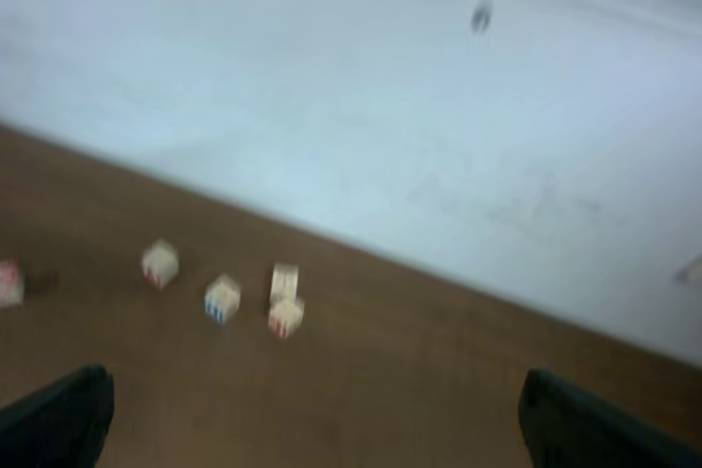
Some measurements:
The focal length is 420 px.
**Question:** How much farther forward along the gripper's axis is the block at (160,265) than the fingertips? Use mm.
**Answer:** 369

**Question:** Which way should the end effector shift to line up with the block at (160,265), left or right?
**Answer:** left

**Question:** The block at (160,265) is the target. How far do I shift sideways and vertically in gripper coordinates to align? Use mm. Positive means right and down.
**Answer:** -187, 174

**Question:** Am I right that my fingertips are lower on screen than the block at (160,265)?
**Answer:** yes

